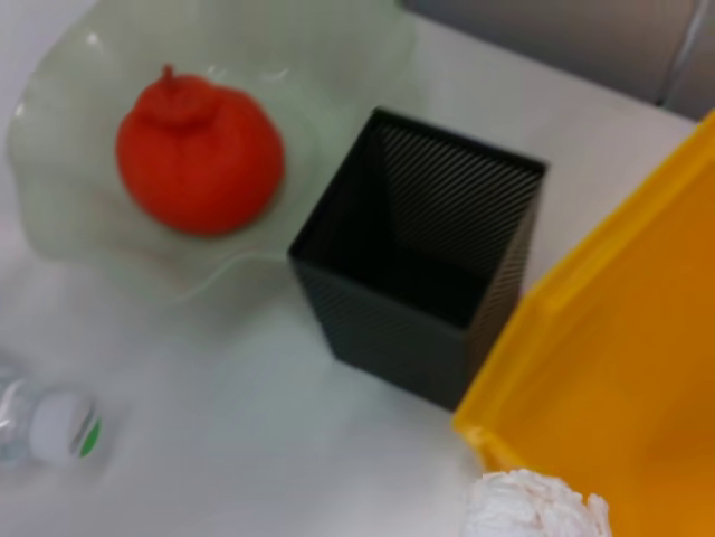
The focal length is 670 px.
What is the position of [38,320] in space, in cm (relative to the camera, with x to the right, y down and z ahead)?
(-17.5, 2.7, 36.7)

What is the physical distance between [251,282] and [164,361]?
60 millimetres

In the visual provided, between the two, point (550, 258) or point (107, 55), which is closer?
point (550, 258)

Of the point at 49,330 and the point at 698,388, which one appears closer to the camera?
the point at 698,388

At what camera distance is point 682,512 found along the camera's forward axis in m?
0.286

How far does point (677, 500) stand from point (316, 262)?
18.3 centimetres

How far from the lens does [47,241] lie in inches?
12.92

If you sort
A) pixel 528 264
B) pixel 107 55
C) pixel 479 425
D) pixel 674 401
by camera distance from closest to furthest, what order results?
pixel 479 425 → pixel 674 401 → pixel 528 264 → pixel 107 55

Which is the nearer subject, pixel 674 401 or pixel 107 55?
pixel 674 401

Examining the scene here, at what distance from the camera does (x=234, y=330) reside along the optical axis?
35.1 cm

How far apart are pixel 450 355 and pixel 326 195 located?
7.4 centimetres

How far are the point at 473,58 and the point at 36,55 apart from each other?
0.290m

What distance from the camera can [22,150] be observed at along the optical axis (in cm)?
35.4

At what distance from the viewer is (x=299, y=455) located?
1.043ft

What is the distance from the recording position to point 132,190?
1.165 ft

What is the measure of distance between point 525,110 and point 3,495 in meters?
0.339

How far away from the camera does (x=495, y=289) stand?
23.7 centimetres

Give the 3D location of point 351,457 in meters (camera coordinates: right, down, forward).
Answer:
(-0.006, 0.087, 0.315)

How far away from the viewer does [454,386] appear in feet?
0.912

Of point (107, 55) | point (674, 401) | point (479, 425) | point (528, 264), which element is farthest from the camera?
point (107, 55)

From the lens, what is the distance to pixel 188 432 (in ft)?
1.080

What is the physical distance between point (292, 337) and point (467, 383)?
10.7 cm

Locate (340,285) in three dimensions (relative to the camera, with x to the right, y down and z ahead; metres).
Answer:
(-0.009, 0.006, 0.239)
